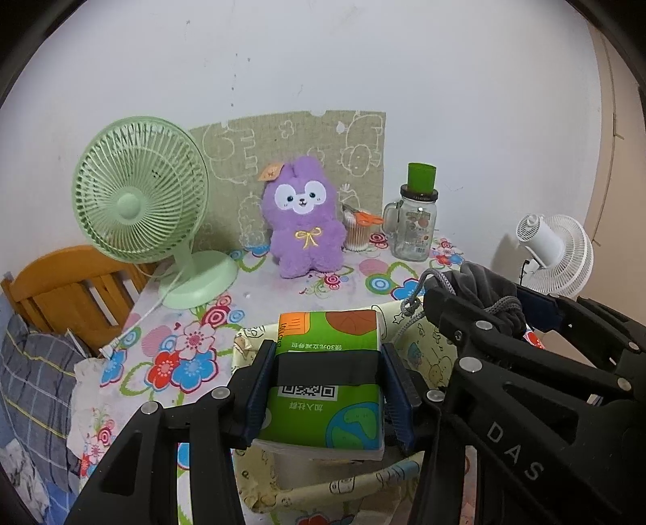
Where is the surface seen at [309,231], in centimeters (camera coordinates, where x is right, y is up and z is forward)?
(-2.7, 8.5, 41.2)

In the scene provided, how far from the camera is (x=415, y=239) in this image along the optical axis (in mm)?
438

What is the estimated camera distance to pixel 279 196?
1.352ft

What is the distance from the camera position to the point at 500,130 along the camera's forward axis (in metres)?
0.446

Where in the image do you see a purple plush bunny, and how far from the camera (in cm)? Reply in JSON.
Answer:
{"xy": [305, 220], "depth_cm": 40.8}

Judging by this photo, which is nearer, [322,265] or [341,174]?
[322,265]

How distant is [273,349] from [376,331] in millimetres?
48

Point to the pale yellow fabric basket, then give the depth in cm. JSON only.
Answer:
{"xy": [351, 489], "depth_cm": 10.8}

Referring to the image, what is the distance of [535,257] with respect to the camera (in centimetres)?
51.8

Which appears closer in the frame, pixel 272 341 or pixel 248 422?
pixel 248 422

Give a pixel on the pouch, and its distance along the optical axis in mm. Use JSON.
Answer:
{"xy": [485, 295], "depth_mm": 118}

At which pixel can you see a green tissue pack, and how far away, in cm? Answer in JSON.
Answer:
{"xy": [323, 408], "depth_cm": 8.4}

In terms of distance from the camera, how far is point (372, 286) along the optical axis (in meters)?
0.418

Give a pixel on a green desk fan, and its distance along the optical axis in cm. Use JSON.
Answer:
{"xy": [141, 202], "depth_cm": 23.2}

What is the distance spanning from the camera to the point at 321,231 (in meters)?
0.418

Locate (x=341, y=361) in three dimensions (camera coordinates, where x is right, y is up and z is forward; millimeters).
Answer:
(6, -33, 100)

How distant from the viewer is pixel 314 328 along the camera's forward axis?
11.5 centimetres

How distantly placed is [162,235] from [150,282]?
251mm

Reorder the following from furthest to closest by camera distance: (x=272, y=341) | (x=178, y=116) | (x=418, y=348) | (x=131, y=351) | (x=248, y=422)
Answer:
(x=178, y=116) → (x=131, y=351) → (x=418, y=348) → (x=272, y=341) → (x=248, y=422)

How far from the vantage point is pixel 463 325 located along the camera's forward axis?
0.296 ft

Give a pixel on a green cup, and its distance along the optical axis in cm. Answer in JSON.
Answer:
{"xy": [421, 178], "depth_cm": 38.3}

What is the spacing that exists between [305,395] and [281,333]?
0.116 feet

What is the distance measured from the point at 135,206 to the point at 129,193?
0.066 ft
